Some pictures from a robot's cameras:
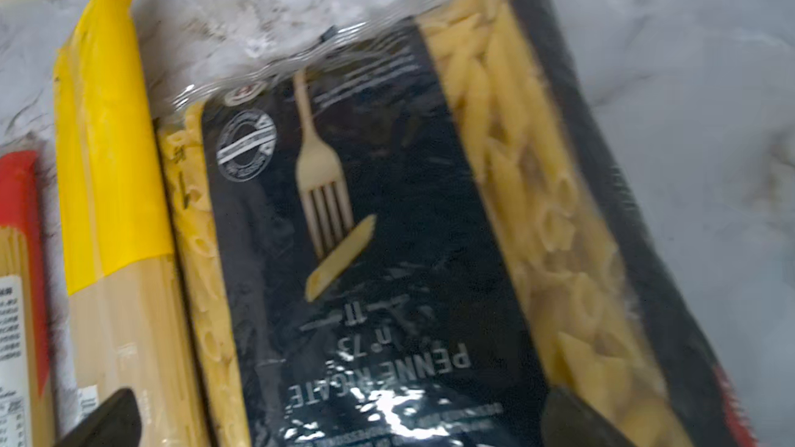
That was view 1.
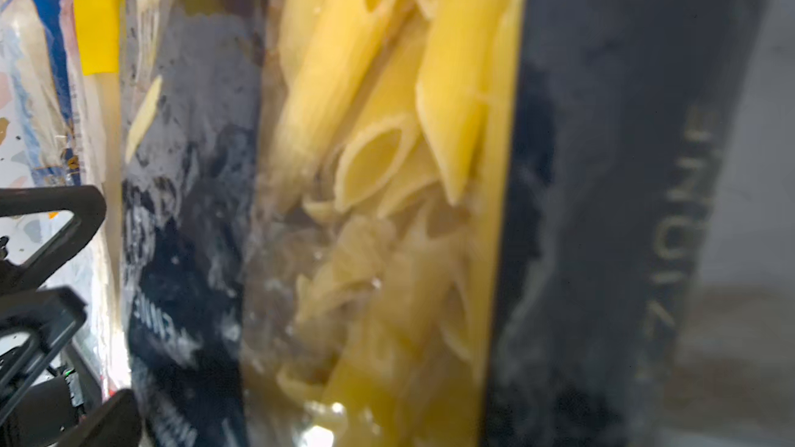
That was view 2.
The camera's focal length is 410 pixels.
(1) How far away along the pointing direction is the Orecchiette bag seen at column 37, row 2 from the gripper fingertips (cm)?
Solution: around 24.9 cm
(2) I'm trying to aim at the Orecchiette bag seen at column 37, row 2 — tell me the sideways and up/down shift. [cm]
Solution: left by 21.0 cm, up by 5.9 cm
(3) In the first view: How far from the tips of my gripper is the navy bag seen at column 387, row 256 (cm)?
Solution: around 5.8 cm
